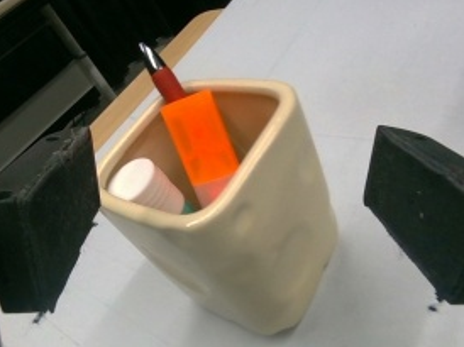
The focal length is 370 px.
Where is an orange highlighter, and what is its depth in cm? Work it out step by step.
Pixel: (190, 110)
Edge pixels: (168, 127), (217, 108)
Span in the image = sqrt((217 - 168)^2 + (127 - 108)^2) = 53 px
Real span ≈ 2.4 cm
Distance = focal length * real span / span in the image = 370 * 2.4 / 53 = 16.8 cm
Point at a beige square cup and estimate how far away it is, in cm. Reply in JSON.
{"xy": [244, 251], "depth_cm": 13.6}
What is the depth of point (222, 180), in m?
0.168
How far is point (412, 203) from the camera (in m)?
0.087
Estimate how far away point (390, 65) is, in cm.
30.5
